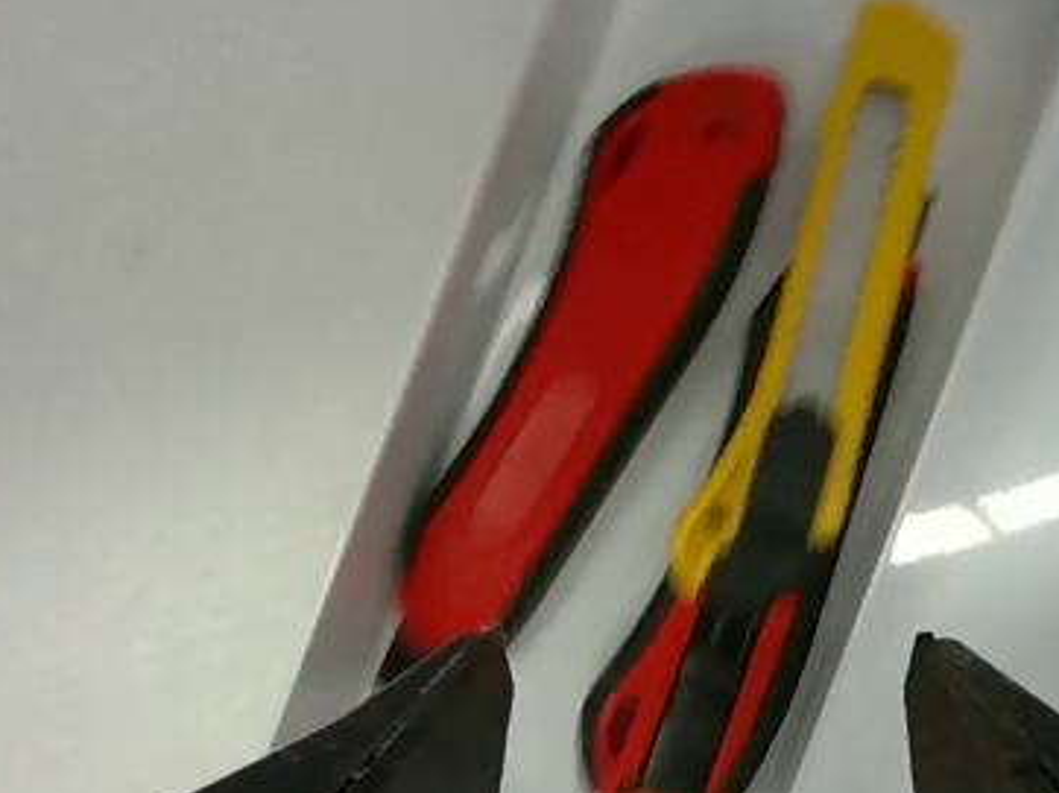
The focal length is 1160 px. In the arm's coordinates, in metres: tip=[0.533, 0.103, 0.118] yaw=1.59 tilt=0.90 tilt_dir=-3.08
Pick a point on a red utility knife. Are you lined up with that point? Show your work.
Red utility knife: at (577, 376)
Where the gripper would land, going straight down: (737, 621)
Gap right in the image ≈ -0.033 m
Gap up in the image ≈ 0.052 m
Image right, in the arm's axes = (cos(yaw), sin(yaw)) = (cos(1.59), sin(1.59)) = (-0.019, 1.000)
Image up, in the arm's axes = (-sin(yaw), cos(yaw)) = (-1.000, -0.019)
Move = gap right × image right + gap up × image up = -0.033 × (-0.019, 1.000) + 0.052 × (-1.000, -0.019) = (-0.051, -0.034) m
Goal = tip + move = (0.533, 0.103) + (-0.051, -0.034) = (0.482, 0.069) m
Distance to move = √((-0.051)² + (-0.034)²) = 0.061 m
Lined up (within 0.02 m)? 0.061 ≥ 0.02, so no
